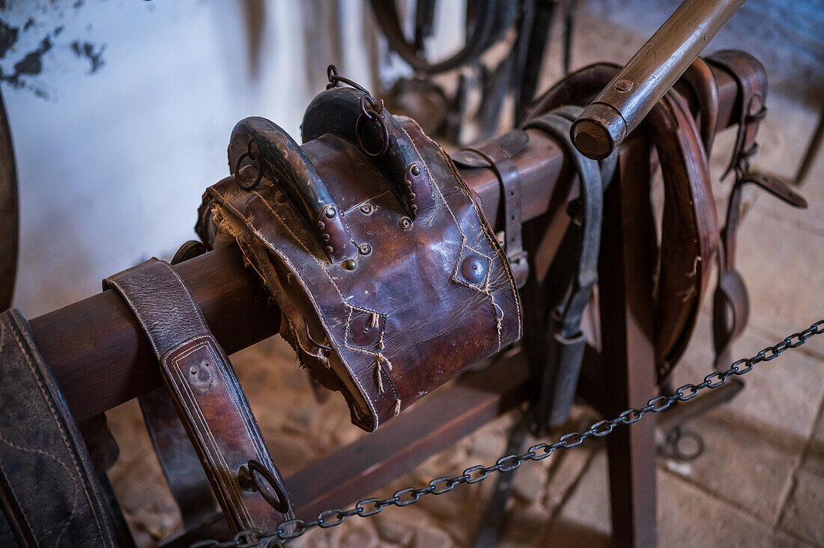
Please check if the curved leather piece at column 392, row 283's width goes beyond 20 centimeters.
Yes.

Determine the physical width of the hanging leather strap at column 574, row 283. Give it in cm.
About 5.8 centimeters across.

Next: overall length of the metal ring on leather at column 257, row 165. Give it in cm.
My estimate is 5.2 centimeters.

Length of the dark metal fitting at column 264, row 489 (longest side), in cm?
Roughly 5.9 centimeters.

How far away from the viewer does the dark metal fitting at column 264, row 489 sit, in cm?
75.2 centimeters from the camera.

